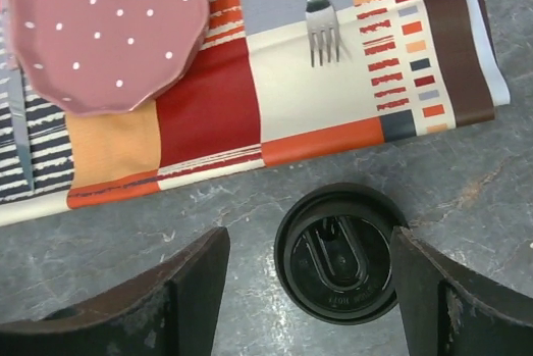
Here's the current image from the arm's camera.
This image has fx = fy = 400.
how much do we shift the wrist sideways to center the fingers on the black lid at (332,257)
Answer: Right by 1.4 centimetres
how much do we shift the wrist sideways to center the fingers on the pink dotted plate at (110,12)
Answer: Left by 17.8 centimetres
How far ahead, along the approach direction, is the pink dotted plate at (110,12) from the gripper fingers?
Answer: 26.3 centimetres
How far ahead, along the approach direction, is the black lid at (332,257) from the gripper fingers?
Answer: 4.2 centimetres
